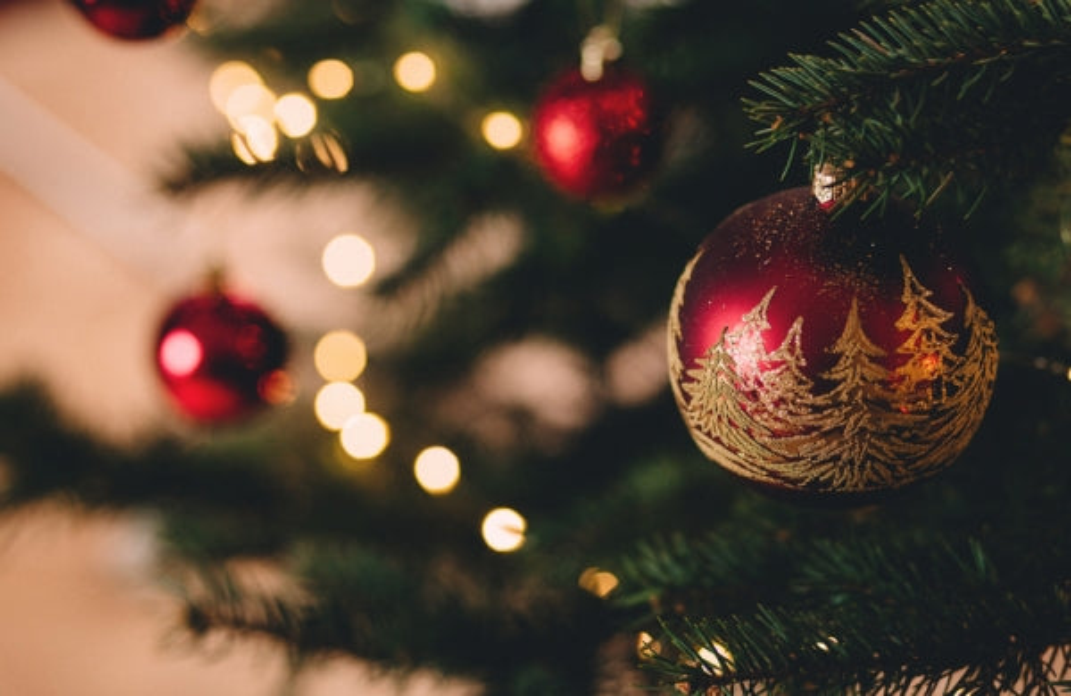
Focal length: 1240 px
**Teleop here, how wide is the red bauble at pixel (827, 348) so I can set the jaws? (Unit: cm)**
Maybe 8.0cm.

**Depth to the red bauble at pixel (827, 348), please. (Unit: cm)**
It's roughly 29.1cm from the lens.

